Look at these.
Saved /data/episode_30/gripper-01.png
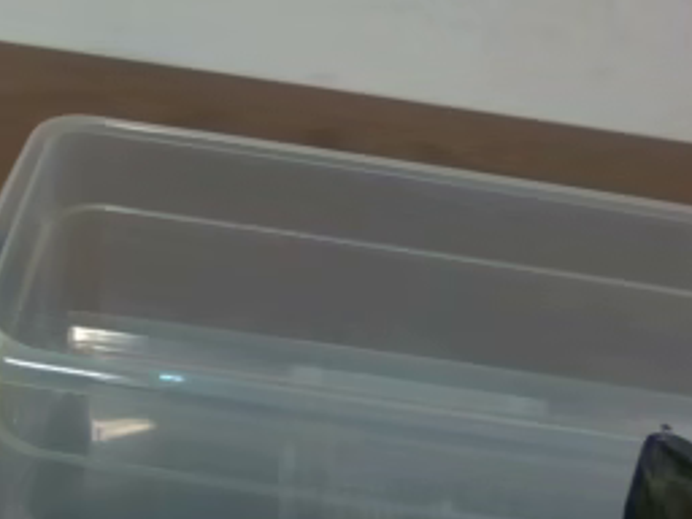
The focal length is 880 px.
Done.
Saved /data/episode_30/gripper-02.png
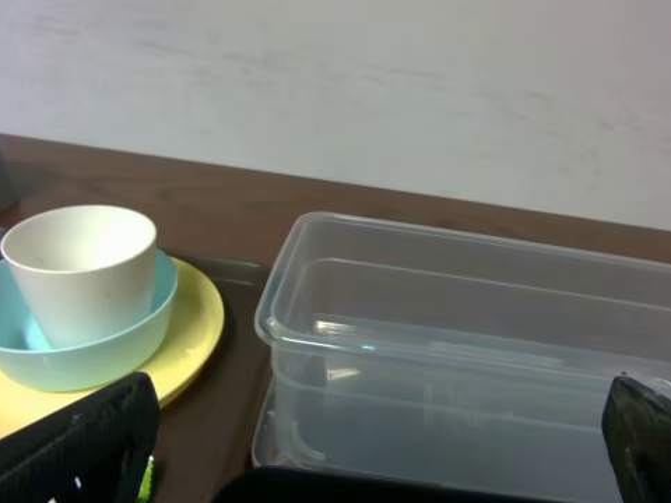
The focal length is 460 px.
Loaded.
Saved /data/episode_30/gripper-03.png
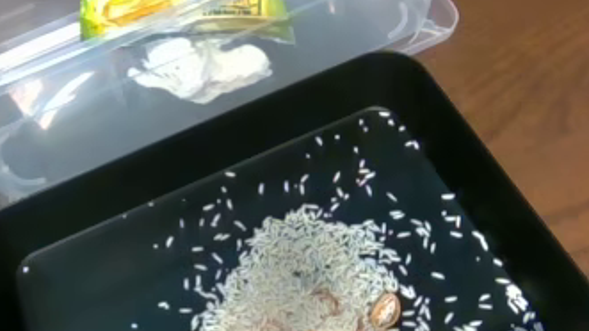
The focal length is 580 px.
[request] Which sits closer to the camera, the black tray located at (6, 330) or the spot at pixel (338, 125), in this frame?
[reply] the black tray located at (6, 330)
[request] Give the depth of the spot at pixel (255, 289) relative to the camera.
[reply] approx. 30.4 centimetres
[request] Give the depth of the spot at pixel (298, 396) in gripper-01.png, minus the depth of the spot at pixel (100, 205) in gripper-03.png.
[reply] -10.9 centimetres
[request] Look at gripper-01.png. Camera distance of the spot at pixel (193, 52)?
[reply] approx. 59.1 centimetres
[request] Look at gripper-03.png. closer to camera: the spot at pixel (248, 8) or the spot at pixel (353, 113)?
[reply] the spot at pixel (248, 8)
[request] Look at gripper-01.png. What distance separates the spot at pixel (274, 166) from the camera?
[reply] approx. 31.3 centimetres
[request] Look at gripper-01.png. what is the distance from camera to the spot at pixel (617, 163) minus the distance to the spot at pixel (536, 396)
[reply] approx. 23.4 centimetres
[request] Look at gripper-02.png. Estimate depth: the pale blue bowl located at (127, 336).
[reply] approx. 27.1 centimetres
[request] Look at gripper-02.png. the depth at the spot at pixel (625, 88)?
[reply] approx. 51.4 centimetres
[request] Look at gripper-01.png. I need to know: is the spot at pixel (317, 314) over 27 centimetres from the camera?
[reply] yes
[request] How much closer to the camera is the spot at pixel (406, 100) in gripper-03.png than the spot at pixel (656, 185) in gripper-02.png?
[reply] 21.9 centimetres
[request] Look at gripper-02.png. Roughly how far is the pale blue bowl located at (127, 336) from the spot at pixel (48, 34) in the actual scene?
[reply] approx. 47.5 centimetres
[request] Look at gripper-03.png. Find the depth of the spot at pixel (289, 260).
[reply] approx. 31.2 centimetres
